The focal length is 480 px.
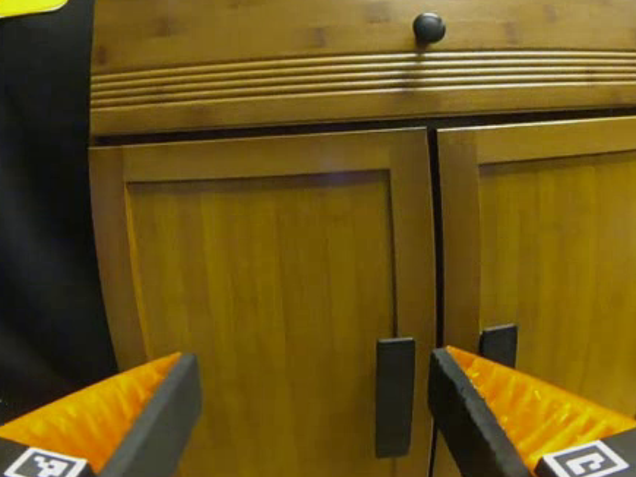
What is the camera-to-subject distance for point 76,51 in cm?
74.5

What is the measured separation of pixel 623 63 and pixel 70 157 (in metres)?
0.891

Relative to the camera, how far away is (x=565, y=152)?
0.369 metres

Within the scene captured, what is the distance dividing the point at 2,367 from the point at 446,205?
105.5cm

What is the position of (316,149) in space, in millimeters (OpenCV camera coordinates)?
(-1, -81, 371)

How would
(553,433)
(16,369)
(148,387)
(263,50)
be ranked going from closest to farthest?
(553,433), (148,387), (263,50), (16,369)

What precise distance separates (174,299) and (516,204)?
0.312 m

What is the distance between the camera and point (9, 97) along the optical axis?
75.3 centimetres

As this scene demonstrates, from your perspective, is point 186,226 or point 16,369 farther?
point 16,369

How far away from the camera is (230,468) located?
0.442 m

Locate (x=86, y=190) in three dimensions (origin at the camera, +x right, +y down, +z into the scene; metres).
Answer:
(-0.441, -0.085, 0.814)

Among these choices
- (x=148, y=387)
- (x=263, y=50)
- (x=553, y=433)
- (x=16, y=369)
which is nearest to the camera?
(x=553, y=433)

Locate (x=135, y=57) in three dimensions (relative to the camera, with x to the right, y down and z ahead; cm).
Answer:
(-16.0, -17.0, 35.2)

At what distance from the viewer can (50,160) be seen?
79.3 centimetres

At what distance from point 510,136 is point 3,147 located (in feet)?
2.969

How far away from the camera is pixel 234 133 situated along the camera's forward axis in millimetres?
373

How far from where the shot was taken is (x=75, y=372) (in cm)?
91.2

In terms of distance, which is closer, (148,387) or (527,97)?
(148,387)

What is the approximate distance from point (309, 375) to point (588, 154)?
0.340 meters

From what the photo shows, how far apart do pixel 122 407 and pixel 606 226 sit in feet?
1.408

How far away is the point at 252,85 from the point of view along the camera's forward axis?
0.359 metres

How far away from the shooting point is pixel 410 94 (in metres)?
0.361
